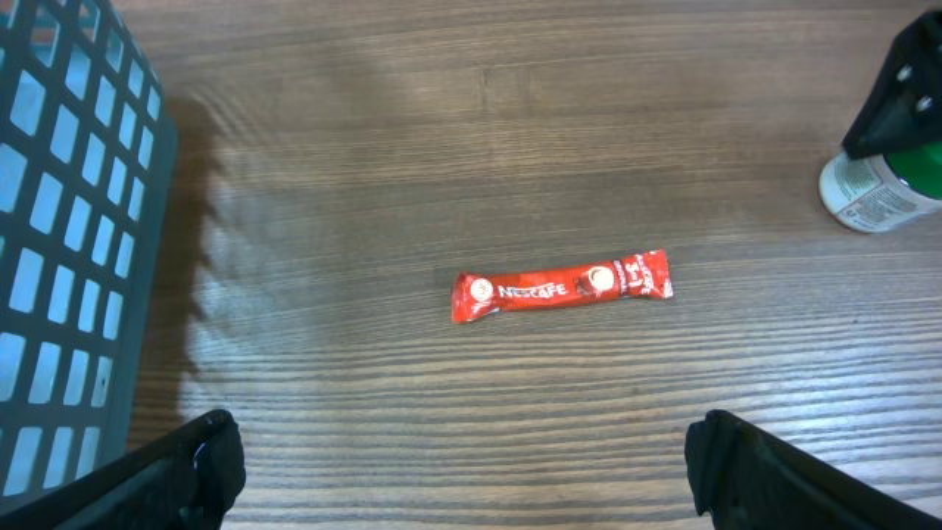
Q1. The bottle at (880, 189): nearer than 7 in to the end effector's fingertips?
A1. No

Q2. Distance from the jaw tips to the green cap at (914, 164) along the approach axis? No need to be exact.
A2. About 22 cm

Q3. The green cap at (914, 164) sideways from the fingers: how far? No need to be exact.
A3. Right by 27 cm

